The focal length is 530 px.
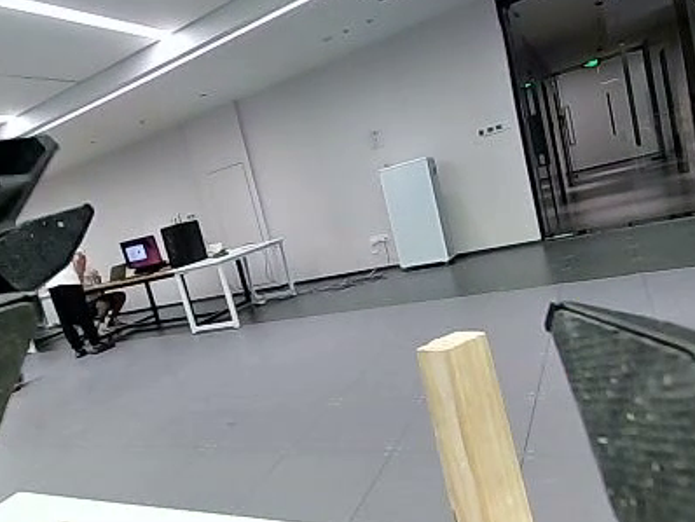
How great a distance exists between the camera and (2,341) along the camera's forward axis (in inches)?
3.13

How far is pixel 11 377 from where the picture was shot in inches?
3.24

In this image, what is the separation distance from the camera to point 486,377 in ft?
0.704

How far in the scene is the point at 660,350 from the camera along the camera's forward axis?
0.239 ft

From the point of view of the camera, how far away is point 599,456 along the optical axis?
8.7 centimetres

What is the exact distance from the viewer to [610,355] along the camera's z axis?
8.3 cm

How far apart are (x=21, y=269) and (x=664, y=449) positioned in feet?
0.803

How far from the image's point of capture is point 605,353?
84 mm

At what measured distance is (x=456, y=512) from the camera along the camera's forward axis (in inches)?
8.44

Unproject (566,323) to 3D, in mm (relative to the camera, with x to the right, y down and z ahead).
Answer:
(37, 11, 95)

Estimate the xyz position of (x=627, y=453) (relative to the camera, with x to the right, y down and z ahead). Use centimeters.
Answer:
(4.0, 2.8, 7.9)

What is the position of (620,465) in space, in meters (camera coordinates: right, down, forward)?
(0.040, 0.030, 0.081)

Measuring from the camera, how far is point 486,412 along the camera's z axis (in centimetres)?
21.3

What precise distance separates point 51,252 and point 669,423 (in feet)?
0.791
